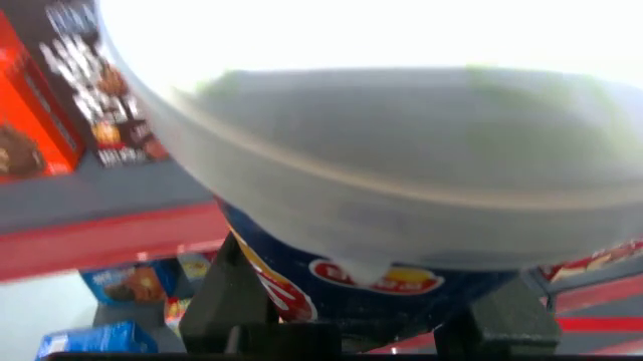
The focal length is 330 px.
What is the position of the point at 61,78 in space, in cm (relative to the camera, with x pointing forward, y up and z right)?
(24.6, 7.9, -19.5)

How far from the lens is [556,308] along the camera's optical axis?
70.6cm

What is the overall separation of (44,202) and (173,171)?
104 millimetres

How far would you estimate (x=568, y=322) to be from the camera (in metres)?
0.718

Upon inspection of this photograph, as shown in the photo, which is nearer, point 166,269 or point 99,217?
point 99,217

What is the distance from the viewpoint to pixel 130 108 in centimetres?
27.1

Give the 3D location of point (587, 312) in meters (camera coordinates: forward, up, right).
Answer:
(0.734, -0.282, 0.582)

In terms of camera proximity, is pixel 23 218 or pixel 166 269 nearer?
pixel 23 218

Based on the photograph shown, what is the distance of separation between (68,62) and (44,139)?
0.079 m

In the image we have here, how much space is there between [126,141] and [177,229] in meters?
0.093

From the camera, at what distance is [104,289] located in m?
0.590

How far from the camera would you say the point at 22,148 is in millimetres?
276

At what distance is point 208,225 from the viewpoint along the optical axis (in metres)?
0.280

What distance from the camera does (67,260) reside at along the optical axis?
26.8 cm

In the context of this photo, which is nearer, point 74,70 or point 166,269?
point 74,70

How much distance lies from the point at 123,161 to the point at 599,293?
926 millimetres

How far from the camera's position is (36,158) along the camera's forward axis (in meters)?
0.284

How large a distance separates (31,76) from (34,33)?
47 mm

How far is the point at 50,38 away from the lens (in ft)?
0.745

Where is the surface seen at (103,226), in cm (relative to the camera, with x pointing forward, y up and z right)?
(26.6, -3.3, -17.6)

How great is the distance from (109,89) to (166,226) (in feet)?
0.381
